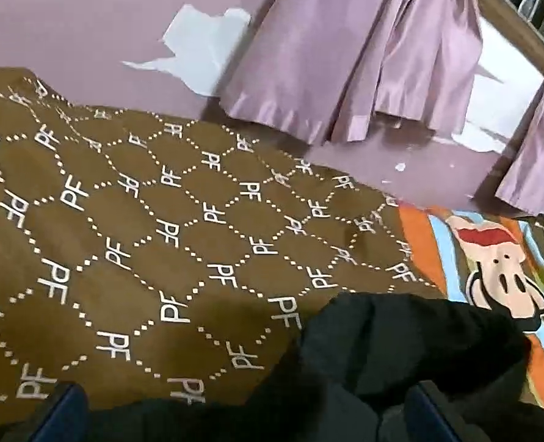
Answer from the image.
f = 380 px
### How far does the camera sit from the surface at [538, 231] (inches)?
33.4 in, roughly.

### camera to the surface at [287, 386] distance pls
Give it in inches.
The depth is 5.9 in.

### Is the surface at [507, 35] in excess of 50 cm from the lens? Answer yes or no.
yes

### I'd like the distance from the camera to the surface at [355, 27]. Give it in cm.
Its depth is about 53.4 cm.

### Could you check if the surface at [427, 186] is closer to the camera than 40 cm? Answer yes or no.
no

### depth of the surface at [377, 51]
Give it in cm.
53.2 cm from the camera.

